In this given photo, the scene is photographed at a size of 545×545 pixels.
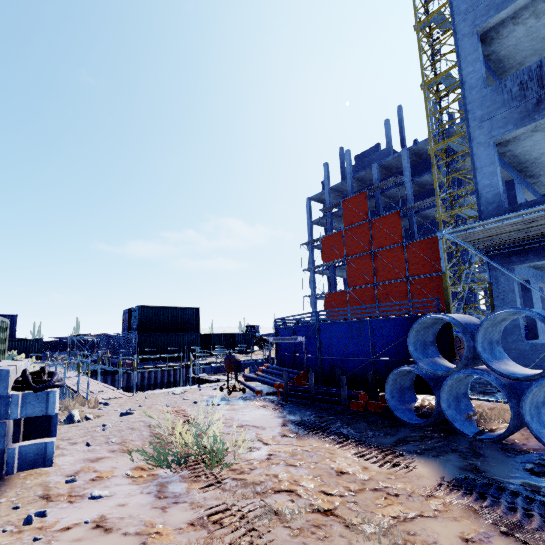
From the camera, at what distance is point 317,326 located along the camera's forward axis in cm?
1075

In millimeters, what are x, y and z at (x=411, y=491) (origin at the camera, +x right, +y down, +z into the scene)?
(1738, 2754, 3928)

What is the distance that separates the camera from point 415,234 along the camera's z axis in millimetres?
37403

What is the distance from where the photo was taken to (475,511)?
3.52 metres

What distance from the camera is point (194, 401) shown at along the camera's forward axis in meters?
9.27

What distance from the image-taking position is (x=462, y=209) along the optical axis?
21.5 metres

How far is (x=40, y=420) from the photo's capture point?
16.0ft

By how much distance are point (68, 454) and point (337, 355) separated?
7.40m

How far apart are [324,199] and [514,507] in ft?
167

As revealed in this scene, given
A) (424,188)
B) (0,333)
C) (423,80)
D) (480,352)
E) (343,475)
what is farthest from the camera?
(424,188)

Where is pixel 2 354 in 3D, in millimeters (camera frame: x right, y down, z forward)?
(-7335, 2238, 8305)

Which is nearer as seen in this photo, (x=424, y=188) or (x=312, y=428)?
(x=312, y=428)

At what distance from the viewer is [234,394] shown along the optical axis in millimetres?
10673

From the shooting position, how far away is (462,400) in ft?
21.5

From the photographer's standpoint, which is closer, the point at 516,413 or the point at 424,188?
the point at 516,413

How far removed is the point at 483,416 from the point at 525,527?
3694mm

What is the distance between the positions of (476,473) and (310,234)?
46.8m

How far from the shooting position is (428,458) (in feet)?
16.3

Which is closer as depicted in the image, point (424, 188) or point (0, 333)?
point (0, 333)

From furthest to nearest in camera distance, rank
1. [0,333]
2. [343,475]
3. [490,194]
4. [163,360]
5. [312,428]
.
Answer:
[163,360], [490,194], [0,333], [312,428], [343,475]

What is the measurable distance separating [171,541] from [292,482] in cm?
170

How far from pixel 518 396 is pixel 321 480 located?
375 centimetres

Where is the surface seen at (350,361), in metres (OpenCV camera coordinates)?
(2.36, 2.73, 9.67)
